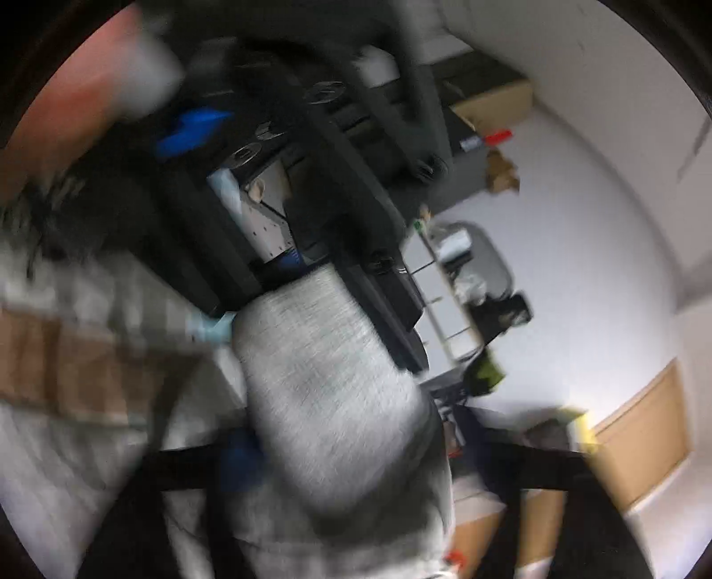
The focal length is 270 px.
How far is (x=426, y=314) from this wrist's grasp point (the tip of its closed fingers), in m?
1.24

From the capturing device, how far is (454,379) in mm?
1418

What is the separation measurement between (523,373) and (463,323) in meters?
0.65

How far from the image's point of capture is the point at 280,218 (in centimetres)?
153.7

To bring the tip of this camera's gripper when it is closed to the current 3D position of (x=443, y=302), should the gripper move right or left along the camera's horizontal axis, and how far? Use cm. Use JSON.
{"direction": "right", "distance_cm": 39.1}

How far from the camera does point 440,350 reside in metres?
1.28

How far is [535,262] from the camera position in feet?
5.08

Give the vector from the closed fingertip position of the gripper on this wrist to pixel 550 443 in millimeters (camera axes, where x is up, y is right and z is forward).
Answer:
(-667, 964, 919)

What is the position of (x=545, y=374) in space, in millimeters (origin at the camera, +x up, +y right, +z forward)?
(-418, 1134, 1406)

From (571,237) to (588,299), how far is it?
453 mm

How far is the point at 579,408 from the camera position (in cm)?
126.0

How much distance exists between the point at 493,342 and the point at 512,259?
22.22 inches

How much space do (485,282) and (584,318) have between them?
2.464 ft

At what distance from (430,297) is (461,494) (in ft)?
3.34

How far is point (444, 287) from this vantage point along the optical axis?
52.26 inches

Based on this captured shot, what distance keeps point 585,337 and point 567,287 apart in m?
0.36

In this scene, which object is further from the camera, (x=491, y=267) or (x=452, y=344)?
(x=491, y=267)

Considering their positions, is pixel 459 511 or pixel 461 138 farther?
pixel 461 138

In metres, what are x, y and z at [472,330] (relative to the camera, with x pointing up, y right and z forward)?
(-0.109, 0.525, 1.257)

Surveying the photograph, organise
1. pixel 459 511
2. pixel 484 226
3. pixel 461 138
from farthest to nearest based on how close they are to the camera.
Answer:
pixel 484 226
pixel 461 138
pixel 459 511

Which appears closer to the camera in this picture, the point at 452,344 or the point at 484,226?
the point at 452,344

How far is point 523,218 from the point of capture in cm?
162.1

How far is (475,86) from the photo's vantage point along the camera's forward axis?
1.43 m

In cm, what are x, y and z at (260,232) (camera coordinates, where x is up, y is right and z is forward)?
(38.2, -52.5, 128.6)

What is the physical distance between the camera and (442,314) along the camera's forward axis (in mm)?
1312

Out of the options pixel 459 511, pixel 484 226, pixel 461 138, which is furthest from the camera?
pixel 484 226

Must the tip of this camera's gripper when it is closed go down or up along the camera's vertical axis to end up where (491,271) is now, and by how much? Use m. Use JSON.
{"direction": "up", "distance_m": 0.265}
